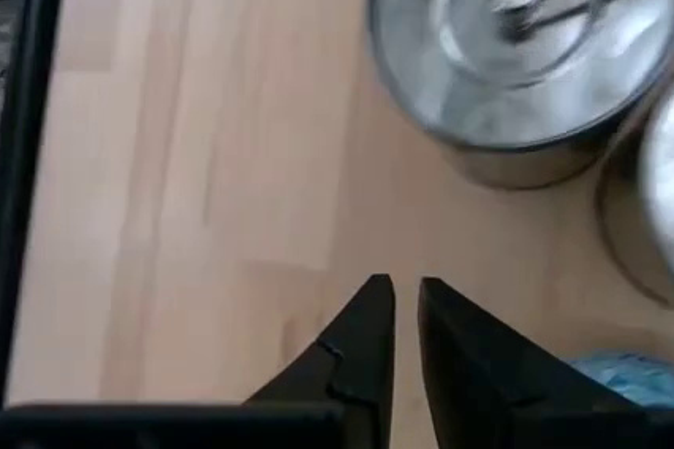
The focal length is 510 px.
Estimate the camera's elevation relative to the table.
21.0 cm
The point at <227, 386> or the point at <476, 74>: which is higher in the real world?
the point at <476, 74>
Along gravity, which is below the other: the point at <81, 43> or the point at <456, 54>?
the point at <81, 43>
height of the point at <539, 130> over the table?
8.6 cm
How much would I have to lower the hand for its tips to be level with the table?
10.2 cm
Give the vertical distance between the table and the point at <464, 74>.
8.5 cm
